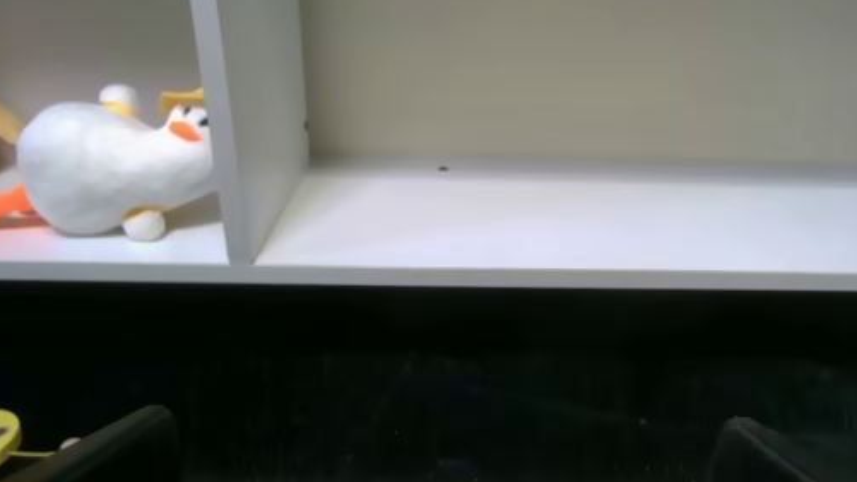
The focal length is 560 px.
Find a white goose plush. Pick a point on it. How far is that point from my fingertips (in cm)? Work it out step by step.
Where the fingertips would meet: at (448, 421), depth ≈ 9.9 cm
White goose plush: at (113, 170), depth ≈ 32.1 cm
Ahead = object depth - fingertip depth = 32.1 - 9.9 = 22.2 cm
Right of the fingertips ≈ -19.3 cm
Down from the fingertips ≈ -7.7 cm
Total distance = √(ahead² + right² + down²) = √(22.2² + (-19.3)² + (-7.7)²) = 30.4 cm
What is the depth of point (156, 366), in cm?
38.1
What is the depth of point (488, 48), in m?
0.447
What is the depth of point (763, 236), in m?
0.363
